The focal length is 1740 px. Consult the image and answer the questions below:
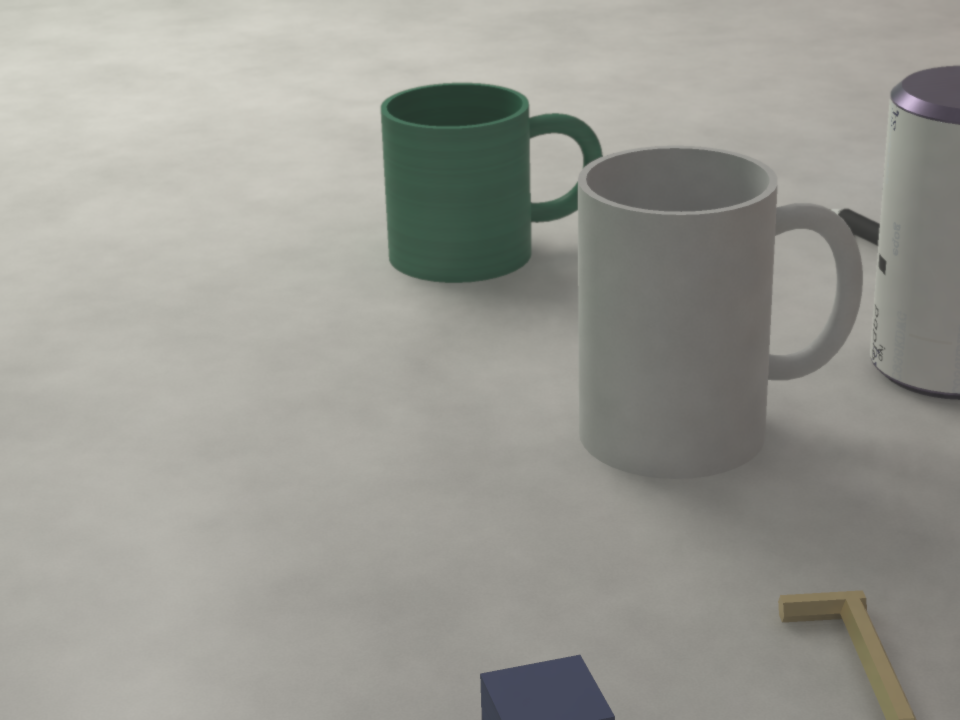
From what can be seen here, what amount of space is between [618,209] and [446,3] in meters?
0.710

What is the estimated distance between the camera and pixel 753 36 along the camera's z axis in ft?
3.896

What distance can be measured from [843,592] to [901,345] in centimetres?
16.5

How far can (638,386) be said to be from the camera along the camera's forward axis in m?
0.641

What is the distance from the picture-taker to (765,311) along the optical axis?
0.644 m

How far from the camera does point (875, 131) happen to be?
1004 mm

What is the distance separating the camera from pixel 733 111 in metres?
1.044

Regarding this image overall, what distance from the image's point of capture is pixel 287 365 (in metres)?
0.751

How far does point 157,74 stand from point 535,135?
0.404 metres

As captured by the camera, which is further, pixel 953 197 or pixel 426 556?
pixel 953 197

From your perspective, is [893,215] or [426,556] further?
[893,215]

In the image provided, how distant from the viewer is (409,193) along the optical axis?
81.4cm

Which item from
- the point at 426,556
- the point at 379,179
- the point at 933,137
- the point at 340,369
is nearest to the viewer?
the point at 426,556

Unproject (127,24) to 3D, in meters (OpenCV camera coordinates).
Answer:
(-0.256, -0.243, 1.262)

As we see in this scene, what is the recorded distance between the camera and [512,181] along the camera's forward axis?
2.675 feet

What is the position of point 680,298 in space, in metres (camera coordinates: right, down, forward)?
(0.072, -0.022, 0.622)

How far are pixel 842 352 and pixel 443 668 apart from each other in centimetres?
27.6
